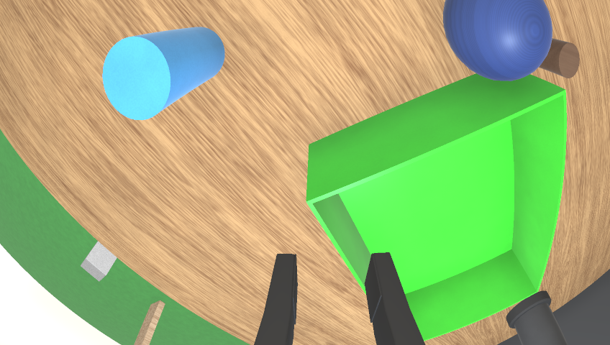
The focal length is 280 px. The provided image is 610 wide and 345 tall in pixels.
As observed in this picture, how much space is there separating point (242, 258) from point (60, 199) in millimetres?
238

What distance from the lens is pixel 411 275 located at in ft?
0.870

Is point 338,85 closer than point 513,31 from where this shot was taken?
No

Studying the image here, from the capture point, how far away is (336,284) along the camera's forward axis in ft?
0.911

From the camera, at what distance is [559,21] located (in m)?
0.128

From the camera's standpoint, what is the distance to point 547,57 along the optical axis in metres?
0.129

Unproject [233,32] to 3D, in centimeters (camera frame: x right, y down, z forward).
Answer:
(-4.5, -8.9, 15.6)

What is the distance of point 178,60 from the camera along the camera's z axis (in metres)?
0.104

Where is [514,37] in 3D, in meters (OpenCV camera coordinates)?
(0.097, -0.062, 0.091)

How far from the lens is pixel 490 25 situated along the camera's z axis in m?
0.095

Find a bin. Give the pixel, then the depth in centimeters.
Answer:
[452,199], 21.3 centimeters

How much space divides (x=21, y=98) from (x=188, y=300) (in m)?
0.319

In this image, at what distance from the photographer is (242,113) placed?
18.4cm

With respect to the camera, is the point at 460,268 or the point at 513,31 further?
the point at 460,268

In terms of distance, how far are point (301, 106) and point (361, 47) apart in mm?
55

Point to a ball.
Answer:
[498, 36]

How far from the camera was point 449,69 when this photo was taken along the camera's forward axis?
0.161 m

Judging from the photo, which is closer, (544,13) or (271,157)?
(544,13)

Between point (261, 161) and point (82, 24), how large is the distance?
18.8cm

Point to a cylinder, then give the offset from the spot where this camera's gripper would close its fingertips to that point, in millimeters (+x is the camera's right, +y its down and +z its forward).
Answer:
[160, 69], offset (-71, -84, -17)
